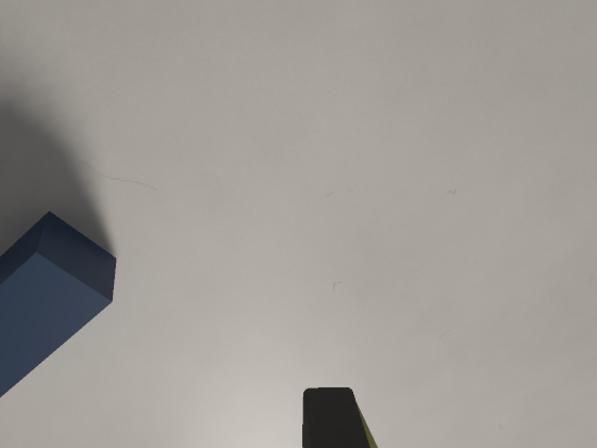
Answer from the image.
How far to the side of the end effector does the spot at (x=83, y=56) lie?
About 8 millimeters left, I think.
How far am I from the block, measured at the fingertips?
42 millimeters in a straight line.
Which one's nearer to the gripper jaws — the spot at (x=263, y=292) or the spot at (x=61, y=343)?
The spot at (x=61, y=343) — that one's closer.
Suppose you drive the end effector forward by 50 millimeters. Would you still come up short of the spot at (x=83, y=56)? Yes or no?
No
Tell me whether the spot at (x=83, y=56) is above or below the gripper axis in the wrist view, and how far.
Nudge it 67 millimeters up.
